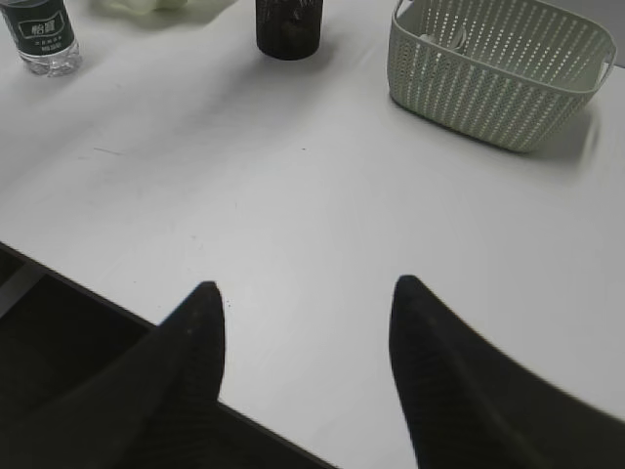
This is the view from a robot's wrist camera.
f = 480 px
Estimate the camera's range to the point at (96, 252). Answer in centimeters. 39 centimeters.
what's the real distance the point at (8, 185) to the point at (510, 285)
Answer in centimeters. 44 centimeters.
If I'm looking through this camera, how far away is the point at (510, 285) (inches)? 16 inches.
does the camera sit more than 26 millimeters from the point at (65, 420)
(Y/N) Y.
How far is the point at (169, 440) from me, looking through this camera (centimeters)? 8 centimeters.
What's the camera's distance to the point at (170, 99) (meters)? 0.51 meters.
